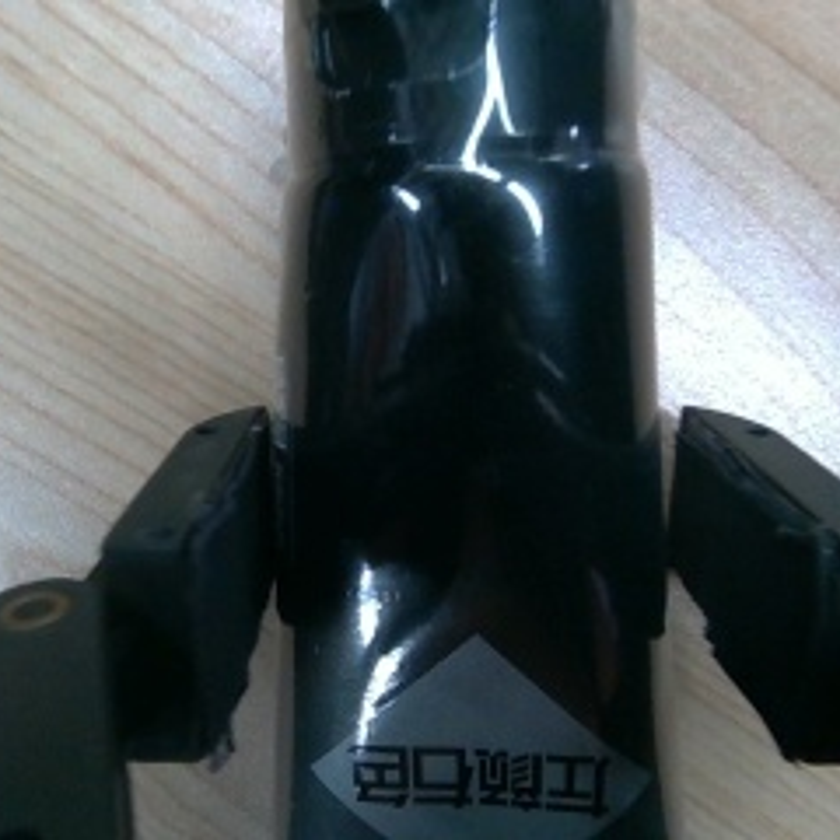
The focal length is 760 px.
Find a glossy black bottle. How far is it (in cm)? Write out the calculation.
Position in the image: (467, 428)
Opposite edges: (281, 420), (655, 416)
Span in pixels = sqrt((655 - 281)**2 + (420 - 416)**2) = 374 px
Real span ~ 3.7 cm
Depth = focal length * real span / span in pixels = 760 * 3.7 / 374 = 7.5 cm
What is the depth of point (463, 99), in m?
0.068
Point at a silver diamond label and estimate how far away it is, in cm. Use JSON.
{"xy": [474, 761], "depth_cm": 7.4}
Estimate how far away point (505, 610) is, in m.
0.073
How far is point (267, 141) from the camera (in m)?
0.106
